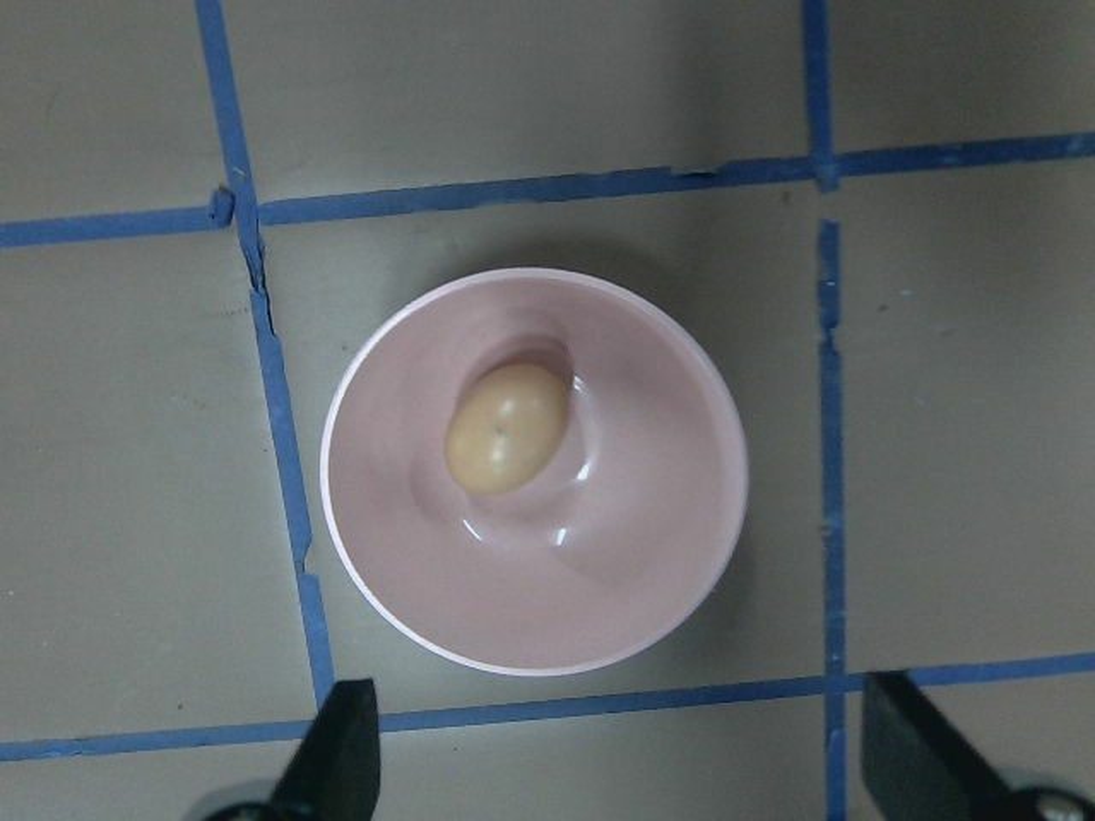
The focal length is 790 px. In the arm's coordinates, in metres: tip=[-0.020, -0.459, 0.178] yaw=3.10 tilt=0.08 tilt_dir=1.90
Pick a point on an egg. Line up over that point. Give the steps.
Egg: at (507, 428)
Where the gripper would land: (571, 467)
Error right in the image ≈ -0.026 m
Error up in the image ≈ 0.023 m
Image right, in the arm's axes = (cos(yaw), sin(yaw)) = (cos(3.10), sin(3.10)) = (-0.999, 0.042)
Image up, in the arm's axes = (-sin(yaw), cos(yaw)) = (-0.042, -0.999)
Move = error right × image right + error up × image up = -0.026 × (-0.999, 0.042) + 0.023 × (-0.042, -0.999) = (0.025, -0.024) m
Target = tip + move = (-0.020, -0.459) + (0.025, -0.024) = (0.005, -0.483) m
Distance to move = √(0.025² + (-0.024)²) = 0.035 m
Lined up before moving (within 0.02 m)? 0.035 ≥ 0.02, so no
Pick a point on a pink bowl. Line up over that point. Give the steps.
Pink bowl: at (560, 573)
Where the gripper would land: (571, 467)
Error right in the image ≈ -0.006 m
Error up in the image ≈ -0.039 m
Image right, in the arm's axes = (cos(yaw), sin(yaw)) = (cos(3.10), sin(3.10)) = (-0.999, 0.042)
Image up, in the arm's axes = (-sin(yaw), cos(yaw)) = (-0.042, -0.999)
Move = error right × image right + error up × image up = -0.006 × (-0.999, 0.042) + (-0.039) × (-0.042, -0.999) = (0.008, 0.039) m
Target = tip + move = (-0.020, -0.459) + (0.008, 0.039) = (-0.012, -0.420) m
Distance to move = √(0.008² + 0.039²) = 0.040 m
Lined up before moving (within 0.02 m)? 0.040 ≥ 0.02, so no
